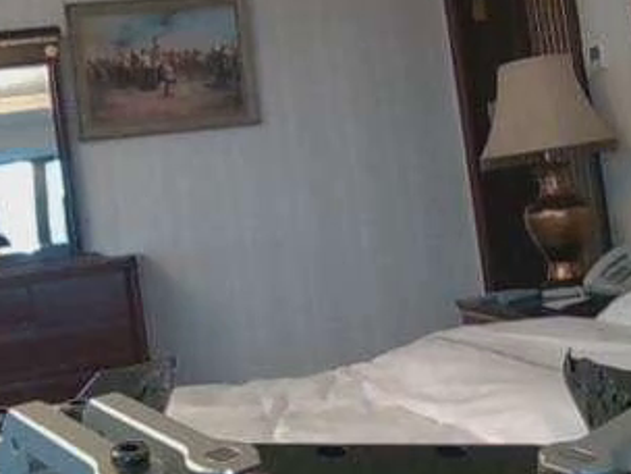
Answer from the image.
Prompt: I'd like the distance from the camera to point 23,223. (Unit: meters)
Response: 3.44 meters

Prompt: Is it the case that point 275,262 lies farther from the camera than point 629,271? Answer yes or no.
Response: Yes

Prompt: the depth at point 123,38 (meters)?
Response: 3.54 meters

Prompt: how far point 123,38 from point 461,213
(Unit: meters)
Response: 1.73 meters

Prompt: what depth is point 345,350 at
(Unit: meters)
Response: 3.72 meters

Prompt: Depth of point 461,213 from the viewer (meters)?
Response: 3.83 meters

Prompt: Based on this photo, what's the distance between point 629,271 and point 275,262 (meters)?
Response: 1.81 meters

